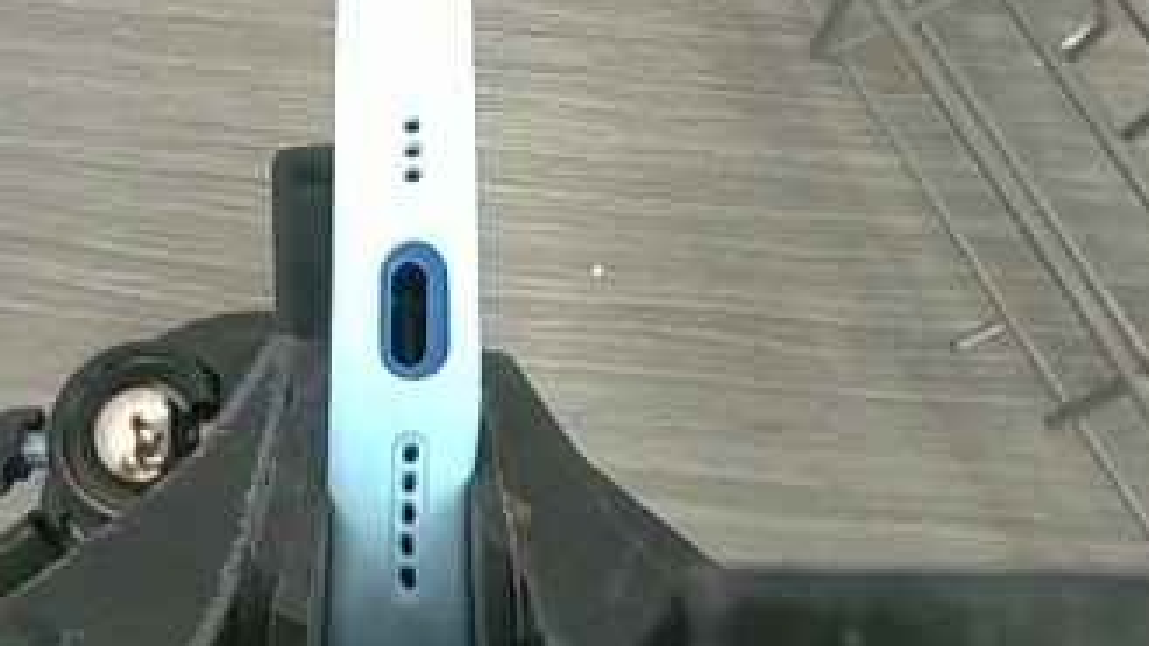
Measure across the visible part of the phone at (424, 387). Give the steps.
Physical size ≈ 1.2 cm
Edge pixels: (328, 386), (478, 388)
Size in the image = √((478 − 328)² + (388 − 386)²) = 150 px
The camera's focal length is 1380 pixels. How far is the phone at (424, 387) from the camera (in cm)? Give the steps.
Distance = focal length × physical size / size in the image = 1380 × 1.2 / 150 = 11.0 cm
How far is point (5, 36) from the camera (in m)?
0.412
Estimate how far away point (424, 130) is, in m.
0.114
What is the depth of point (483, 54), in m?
0.407
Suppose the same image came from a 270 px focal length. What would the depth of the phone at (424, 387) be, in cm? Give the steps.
Distance = focal length × physical size / size in the image = 270 × 1.2 / 150 = 2.2 cm
